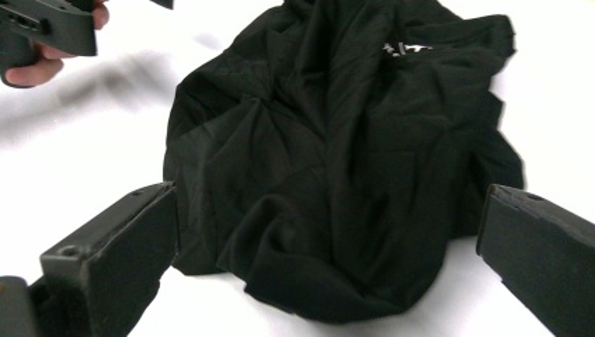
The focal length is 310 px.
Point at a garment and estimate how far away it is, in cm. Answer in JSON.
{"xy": [337, 174], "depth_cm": 13.2}
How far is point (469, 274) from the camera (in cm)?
13.5
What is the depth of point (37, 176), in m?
0.23
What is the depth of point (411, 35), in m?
0.23
